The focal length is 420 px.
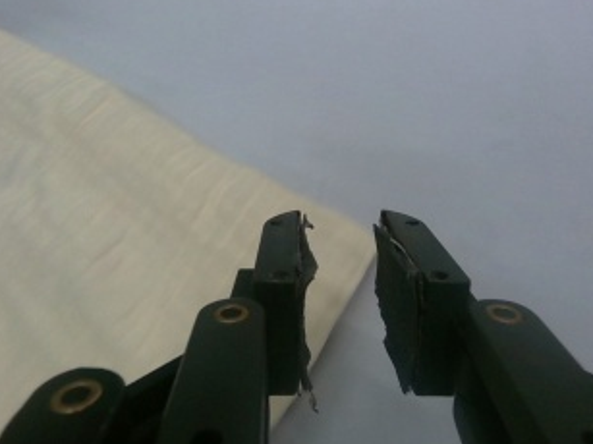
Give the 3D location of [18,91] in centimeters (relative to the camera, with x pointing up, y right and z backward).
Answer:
(7.5, -15.9, -24.2)

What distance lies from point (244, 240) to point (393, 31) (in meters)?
0.149

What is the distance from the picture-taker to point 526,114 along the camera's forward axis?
7.39 inches

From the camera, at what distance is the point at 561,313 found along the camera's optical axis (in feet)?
0.455

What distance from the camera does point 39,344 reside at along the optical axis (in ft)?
0.511

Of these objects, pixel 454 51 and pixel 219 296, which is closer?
pixel 219 296

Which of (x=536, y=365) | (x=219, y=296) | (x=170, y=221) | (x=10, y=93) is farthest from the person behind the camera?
(x=10, y=93)

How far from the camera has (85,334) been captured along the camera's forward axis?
15.5cm

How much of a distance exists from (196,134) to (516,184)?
0.145 metres

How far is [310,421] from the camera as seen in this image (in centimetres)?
13.1

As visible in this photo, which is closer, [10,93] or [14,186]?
[14,186]

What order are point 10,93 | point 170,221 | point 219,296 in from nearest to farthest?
point 219,296 → point 170,221 → point 10,93

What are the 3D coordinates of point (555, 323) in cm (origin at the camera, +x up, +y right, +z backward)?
(-3.4, 8.6, -13.7)

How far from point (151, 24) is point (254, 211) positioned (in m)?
0.167

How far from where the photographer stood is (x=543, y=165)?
0.563ft

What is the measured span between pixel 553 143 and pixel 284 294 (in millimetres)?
159

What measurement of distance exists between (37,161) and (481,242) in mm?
207

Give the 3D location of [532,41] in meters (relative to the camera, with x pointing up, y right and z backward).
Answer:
(0.094, 0.122, -0.214)

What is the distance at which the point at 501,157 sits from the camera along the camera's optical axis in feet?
0.578

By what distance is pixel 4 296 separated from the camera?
0.168 m

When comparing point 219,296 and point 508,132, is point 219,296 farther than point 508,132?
No

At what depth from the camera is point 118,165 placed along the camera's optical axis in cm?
19.9

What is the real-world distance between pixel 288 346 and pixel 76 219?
14.8 cm
